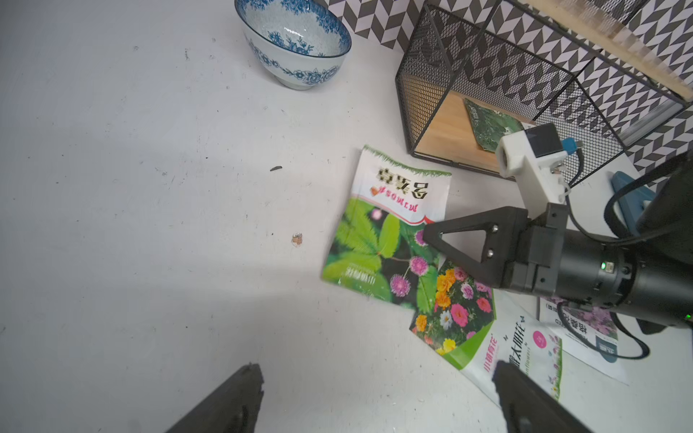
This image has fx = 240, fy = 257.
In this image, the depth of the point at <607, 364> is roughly 10.6 inches.
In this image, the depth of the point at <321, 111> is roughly 11.8 inches.
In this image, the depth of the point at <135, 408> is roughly 5.4 inches.
